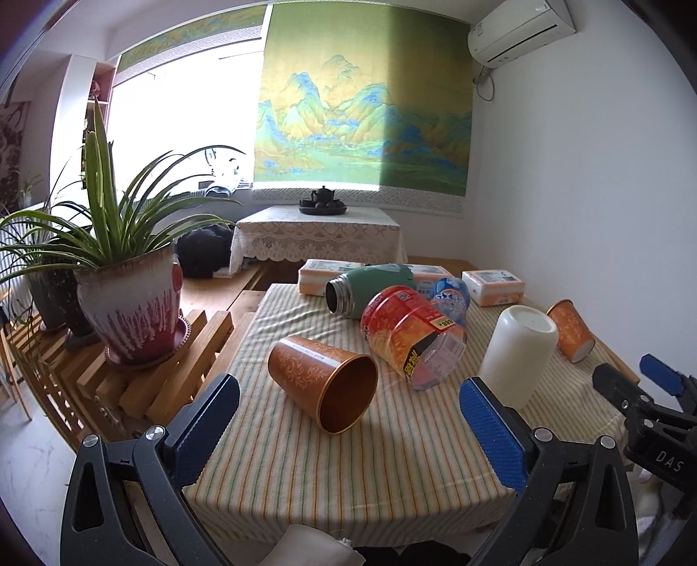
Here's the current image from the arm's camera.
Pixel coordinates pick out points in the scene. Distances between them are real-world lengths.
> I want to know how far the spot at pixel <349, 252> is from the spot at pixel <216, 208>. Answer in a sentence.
The estimated distance from the spot at pixel <216, 208> to the spot at pixel <349, 252> is 1.175 metres.
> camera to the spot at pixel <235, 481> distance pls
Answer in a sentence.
The depth at the spot at pixel <235, 481> is 0.156 metres.
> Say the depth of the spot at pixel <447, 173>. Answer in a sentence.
In this image, the depth of the spot at pixel <447, 173> is roughly 1.623 metres.
